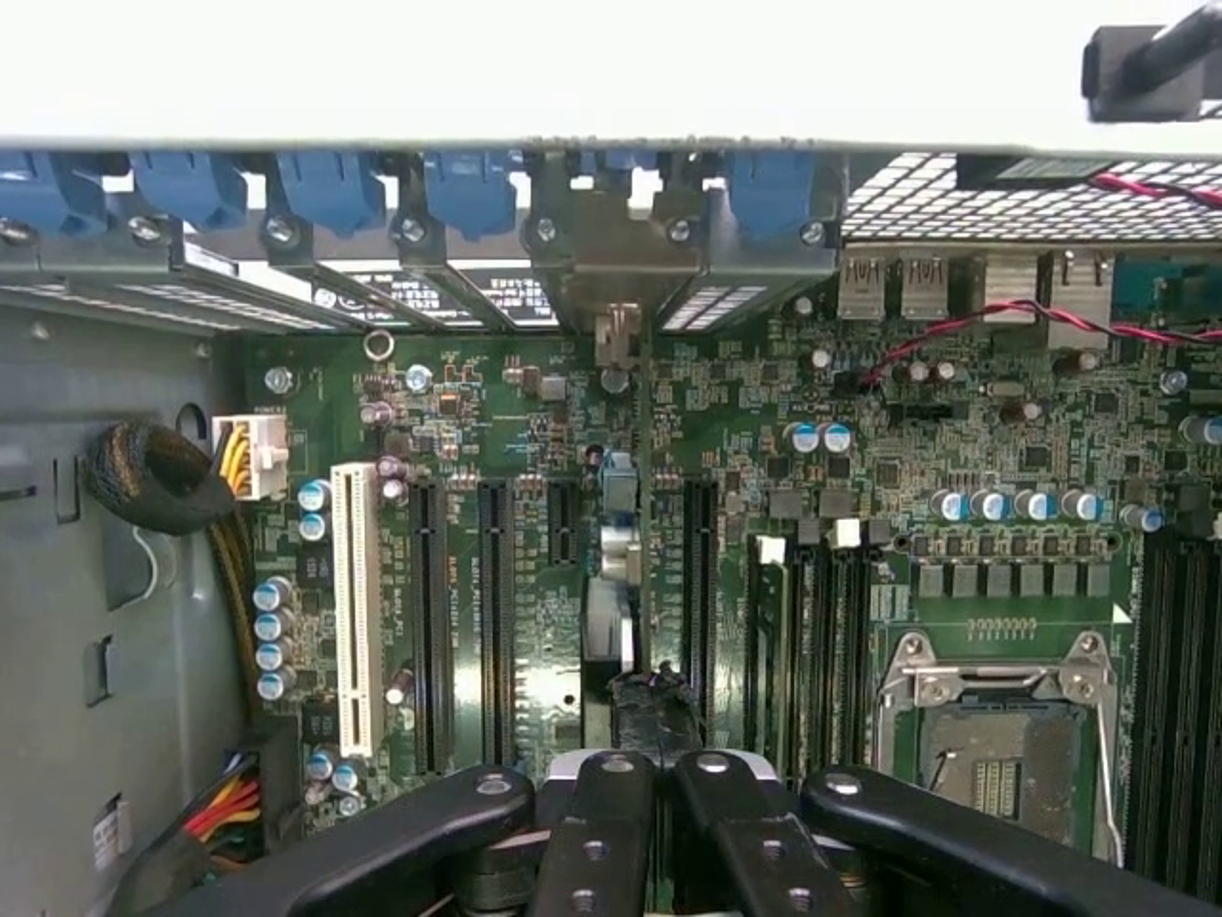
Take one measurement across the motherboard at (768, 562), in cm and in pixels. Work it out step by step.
True size ≈ 27.6 cm
Endpoints: (256, 543), (1149, 577)
Size in pixels = √((1149 - 256)² + (577 - 543)²) = 894 px
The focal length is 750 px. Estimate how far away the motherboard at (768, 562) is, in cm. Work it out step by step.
Depth = focal length × true size / size in pixels = 750 × 27.6 / 894 = 23.2 cm
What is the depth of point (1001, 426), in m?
0.23
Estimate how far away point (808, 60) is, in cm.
7.4
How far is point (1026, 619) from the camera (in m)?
0.23
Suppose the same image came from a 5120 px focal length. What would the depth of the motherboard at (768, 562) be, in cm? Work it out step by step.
Depth = focal length × true size / size in pixels = 5120 × 27.6 / 894 = 158.1 cm
